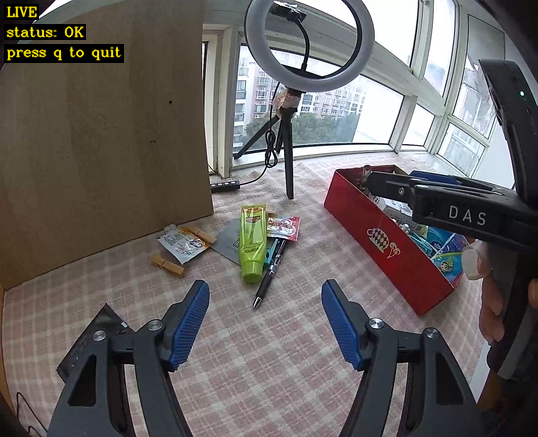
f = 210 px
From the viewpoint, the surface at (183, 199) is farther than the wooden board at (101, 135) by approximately 12 cm.
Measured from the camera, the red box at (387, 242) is 29 cm away.
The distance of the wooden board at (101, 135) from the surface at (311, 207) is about 40 cm.
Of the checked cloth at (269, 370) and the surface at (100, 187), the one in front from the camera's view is the checked cloth at (269, 370).
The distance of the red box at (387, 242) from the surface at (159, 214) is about 38 cm.
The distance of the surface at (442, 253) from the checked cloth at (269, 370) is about 30 cm.
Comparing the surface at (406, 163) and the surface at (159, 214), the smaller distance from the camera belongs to the surface at (159, 214).
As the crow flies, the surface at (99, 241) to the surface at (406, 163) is 113 cm.
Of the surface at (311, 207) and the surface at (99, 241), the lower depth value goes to the surface at (99, 241).
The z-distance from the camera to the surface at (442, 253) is 23 cm.
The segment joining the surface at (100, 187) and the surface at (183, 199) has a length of 14 cm.
